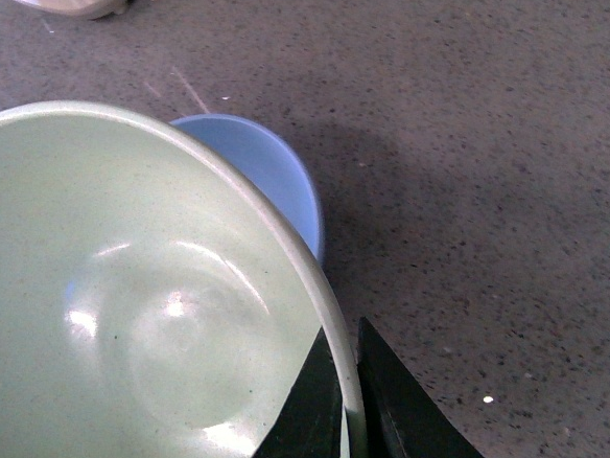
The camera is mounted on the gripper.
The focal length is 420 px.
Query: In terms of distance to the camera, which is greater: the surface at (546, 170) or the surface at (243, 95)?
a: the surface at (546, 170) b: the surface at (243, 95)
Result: b
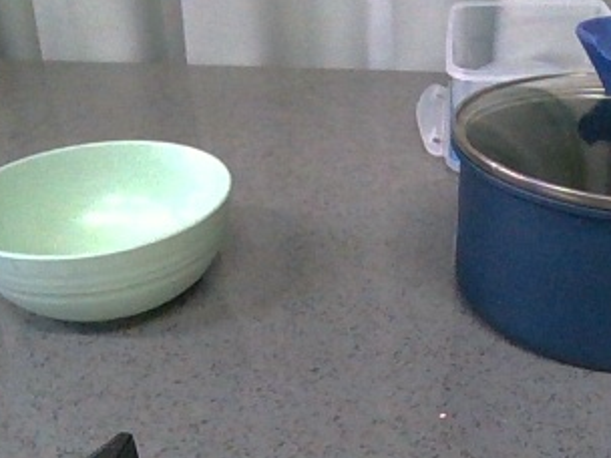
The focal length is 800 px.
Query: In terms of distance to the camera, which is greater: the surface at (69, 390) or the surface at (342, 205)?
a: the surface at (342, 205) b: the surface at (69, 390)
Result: a
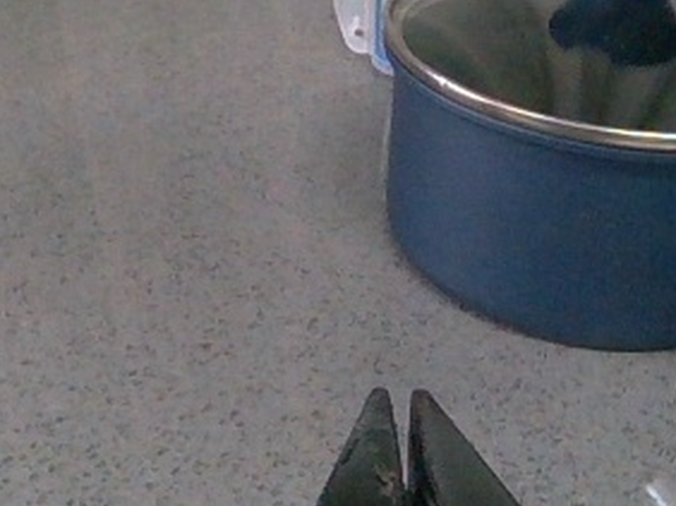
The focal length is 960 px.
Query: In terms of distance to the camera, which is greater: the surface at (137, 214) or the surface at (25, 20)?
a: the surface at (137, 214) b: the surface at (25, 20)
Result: b
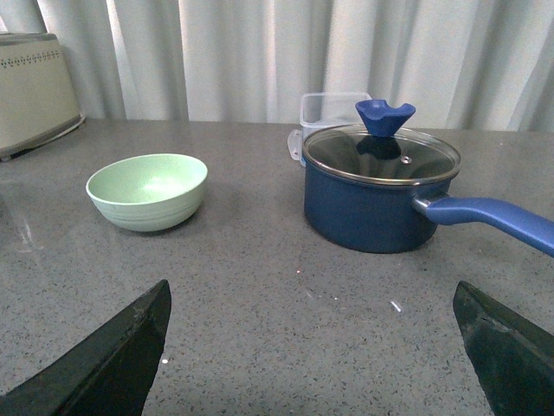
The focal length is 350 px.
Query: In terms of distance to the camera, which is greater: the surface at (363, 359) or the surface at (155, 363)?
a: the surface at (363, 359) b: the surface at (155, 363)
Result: a
